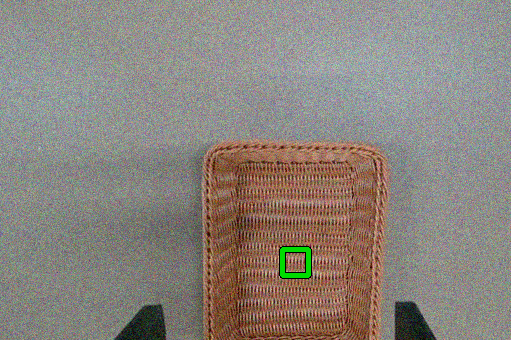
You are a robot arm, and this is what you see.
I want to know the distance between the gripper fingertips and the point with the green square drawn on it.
43.1 centimetres

